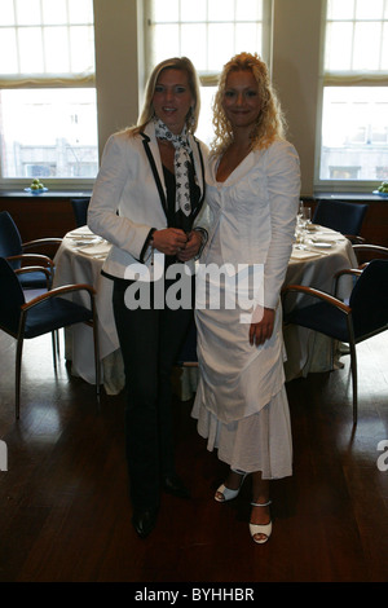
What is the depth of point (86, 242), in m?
3.676
